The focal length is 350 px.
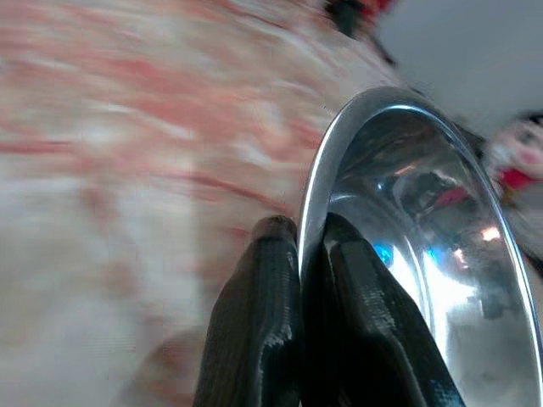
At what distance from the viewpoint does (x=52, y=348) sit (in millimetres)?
137

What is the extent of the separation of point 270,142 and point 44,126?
6.67 inches

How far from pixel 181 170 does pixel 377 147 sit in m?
0.14

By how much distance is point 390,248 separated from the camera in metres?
0.18

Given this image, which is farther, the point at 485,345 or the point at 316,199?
the point at 485,345

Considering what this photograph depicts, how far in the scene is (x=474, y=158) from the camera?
0.580 feet

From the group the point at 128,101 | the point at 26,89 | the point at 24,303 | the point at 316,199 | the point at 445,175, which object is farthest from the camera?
the point at 128,101

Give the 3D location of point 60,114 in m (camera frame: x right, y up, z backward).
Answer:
(-0.134, 0.057, -0.214)

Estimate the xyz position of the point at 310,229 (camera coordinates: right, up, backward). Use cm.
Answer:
(0.8, -0.6, -8.0)

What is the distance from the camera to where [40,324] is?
140 millimetres

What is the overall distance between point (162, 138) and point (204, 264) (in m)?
0.10

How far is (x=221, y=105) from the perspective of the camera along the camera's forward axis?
30.6cm

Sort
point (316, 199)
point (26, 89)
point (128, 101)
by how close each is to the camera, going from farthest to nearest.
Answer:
point (128, 101) > point (26, 89) > point (316, 199)

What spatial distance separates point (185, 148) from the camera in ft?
0.82

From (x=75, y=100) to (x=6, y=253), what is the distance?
0.394ft

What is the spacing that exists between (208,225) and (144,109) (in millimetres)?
107

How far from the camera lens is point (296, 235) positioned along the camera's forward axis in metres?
0.08

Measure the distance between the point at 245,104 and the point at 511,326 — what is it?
0.863 ft

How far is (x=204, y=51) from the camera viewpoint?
35.1 centimetres

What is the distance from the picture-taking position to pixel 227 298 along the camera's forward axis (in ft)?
0.21

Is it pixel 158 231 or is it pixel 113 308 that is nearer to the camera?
pixel 113 308

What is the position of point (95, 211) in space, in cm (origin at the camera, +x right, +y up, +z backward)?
(-9.6, -0.3, -18.4)
